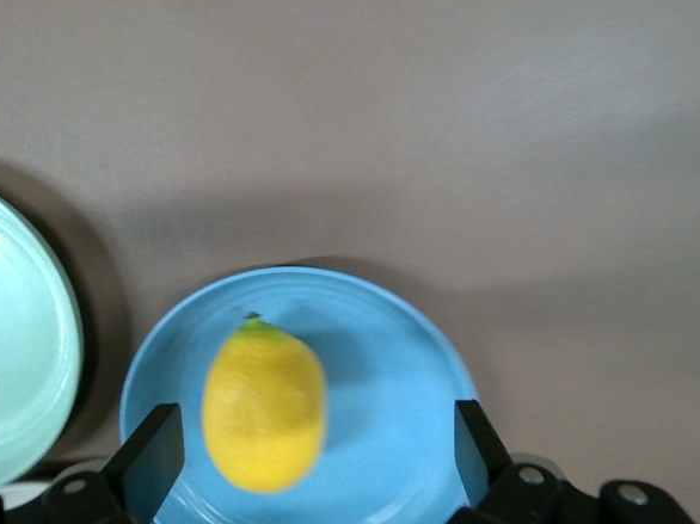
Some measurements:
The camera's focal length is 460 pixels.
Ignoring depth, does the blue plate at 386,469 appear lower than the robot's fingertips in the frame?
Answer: yes
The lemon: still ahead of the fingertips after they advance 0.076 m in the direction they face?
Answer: no
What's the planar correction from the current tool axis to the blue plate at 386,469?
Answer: 0.033 m to the right, 0.087 m down
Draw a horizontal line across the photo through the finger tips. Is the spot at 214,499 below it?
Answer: yes
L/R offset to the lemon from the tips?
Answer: 0.028 m to the left
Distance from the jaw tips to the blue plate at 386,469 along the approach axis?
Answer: 0.096 m
